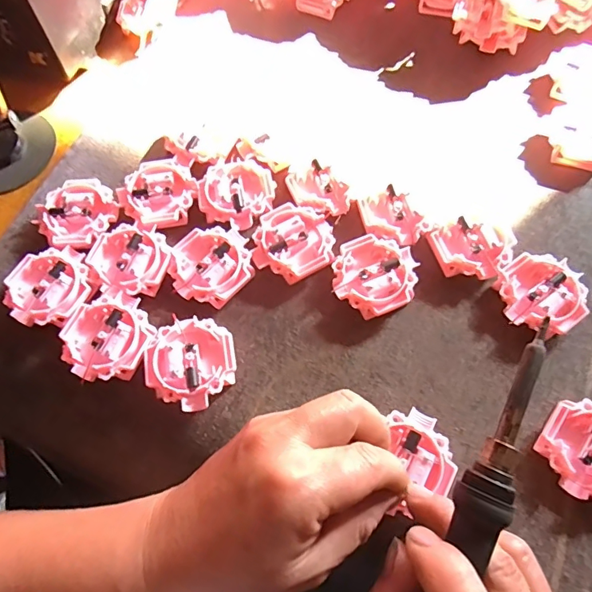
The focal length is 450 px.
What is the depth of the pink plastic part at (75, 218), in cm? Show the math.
Edge pixels: (32, 220), (117, 220)
Physical size ≈ 6.0 cm
Size in pixels = 117 − 32 = 85 px
Distance = focal length × physical size ÷ size in pixels = 450 × 6.0 ÷ 85 = 31.8 cm
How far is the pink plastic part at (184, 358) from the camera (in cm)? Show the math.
Edge pixels: (193, 316), (193, 412)
Physical size ≈ 5.8 cm
Size in pixels = 412 − 316 = 96 px
Distance = focal length × physical size ÷ size in pixels = 450 × 5.8 ÷ 96 = 27.2 cm
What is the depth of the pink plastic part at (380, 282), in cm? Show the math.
Edge pixels: (332, 279), (418, 279)
Physical size ≈ 5.6 cm
Size in pixels = 418 − 332 = 86 px
Distance = focal length × physical size ÷ size in pixels = 450 × 5.6 ÷ 86 = 29.3 cm
